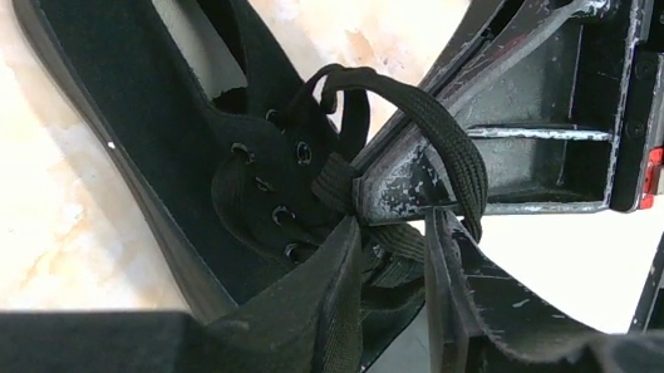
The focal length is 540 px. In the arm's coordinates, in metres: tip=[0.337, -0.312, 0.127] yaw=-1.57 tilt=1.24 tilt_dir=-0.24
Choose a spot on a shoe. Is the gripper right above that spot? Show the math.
Shoe: at (156, 47)
Spot straight below the gripper: (254, 258)
Error right in the image ≈ -0.058 m
Error up in the image ≈ 0.062 m
Image right, in the arm's axes = (cos(yaw), sin(yaw)) = (cos(-1.57), sin(-1.57)) = (0.001, -1.000)
Image up, in the arm's axes = (-sin(yaw), cos(yaw)) = (1.000, 0.001)
Move = error right × image right + error up × image up = -0.058 × (0.001, -1.000) + 0.062 × (1.000, 0.001) = (0.062, 0.058) m
Target = tip + move = (0.337, -0.312) + (0.062, 0.058) = (0.399, -0.254) m
Length of the move = √(0.062² + 0.058²) = 0.085 m
Lined up (within 0.02 m)? 0.085 ≥ 0.02, so no
